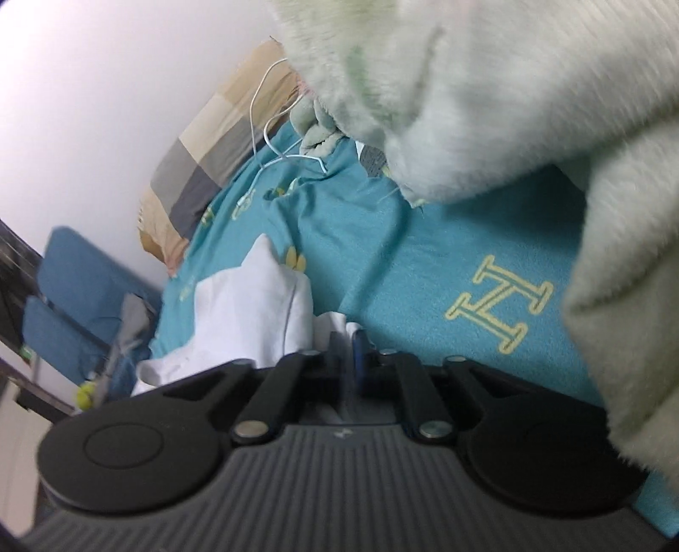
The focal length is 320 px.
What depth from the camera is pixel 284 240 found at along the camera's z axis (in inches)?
12.34

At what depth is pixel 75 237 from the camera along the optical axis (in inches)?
36.05

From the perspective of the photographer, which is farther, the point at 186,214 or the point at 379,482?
the point at 186,214

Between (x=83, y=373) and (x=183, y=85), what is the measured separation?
1.210 m

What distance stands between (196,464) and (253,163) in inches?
27.12

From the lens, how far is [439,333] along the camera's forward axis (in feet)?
0.499

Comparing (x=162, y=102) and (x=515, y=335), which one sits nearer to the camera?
(x=515, y=335)

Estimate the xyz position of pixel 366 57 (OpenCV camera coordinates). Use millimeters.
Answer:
(9, -82, 107)

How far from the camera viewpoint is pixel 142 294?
104.7 cm

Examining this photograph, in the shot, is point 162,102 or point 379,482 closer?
point 379,482

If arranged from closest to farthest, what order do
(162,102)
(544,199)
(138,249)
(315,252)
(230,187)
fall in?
(544,199) < (315,252) < (230,187) < (162,102) < (138,249)

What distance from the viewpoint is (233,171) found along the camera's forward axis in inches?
28.37

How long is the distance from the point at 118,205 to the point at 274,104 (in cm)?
72.0

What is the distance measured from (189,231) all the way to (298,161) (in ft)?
1.329

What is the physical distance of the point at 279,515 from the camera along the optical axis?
3.5 centimetres

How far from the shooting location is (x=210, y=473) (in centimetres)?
4.3

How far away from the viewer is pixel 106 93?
744 mm

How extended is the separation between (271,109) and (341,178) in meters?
0.497

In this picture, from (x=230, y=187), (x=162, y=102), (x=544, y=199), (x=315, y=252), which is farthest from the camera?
(x=162, y=102)

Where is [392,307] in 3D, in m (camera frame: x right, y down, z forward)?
(0.028, 0.025, 0.183)

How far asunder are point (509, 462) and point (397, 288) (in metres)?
0.148

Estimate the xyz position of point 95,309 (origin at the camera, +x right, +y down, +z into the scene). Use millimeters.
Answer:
(-1040, 190, 998)

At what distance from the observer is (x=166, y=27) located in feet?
2.333
